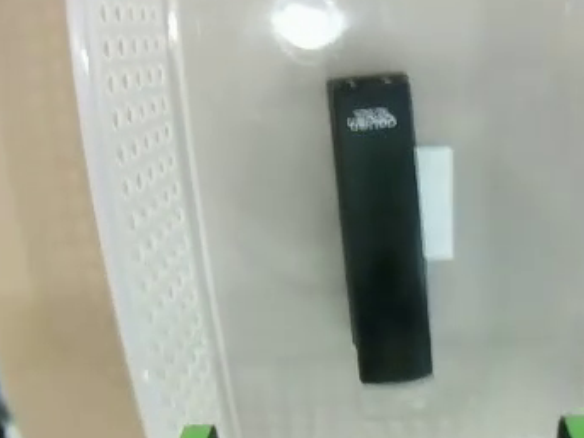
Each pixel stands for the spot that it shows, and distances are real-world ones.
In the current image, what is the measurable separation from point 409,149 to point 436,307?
0.091 m

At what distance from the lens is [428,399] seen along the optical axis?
28.7 centimetres

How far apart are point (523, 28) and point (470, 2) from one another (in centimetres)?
2.5

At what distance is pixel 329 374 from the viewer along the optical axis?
28.7cm

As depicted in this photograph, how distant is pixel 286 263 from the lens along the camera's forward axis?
27.4cm

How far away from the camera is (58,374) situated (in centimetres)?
30.3

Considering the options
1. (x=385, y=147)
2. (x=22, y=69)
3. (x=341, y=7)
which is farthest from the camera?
(x=22, y=69)

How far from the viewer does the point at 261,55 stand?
250mm

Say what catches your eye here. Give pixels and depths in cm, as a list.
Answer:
- stapler [380,229]: 21.7 cm

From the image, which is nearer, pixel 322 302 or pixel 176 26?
pixel 176 26

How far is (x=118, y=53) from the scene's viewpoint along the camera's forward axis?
0.671ft

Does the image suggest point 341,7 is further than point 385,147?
Yes

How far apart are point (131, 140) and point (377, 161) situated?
0.286 ft

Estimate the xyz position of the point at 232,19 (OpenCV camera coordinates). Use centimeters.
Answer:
(-2.6, -8.2, 24.7)

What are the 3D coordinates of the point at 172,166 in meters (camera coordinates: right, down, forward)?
(-0.050, -0.022, 0.253)

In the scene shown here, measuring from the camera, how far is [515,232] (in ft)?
0.857

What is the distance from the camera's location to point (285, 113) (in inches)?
10.07

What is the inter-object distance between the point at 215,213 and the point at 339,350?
0.085 meters
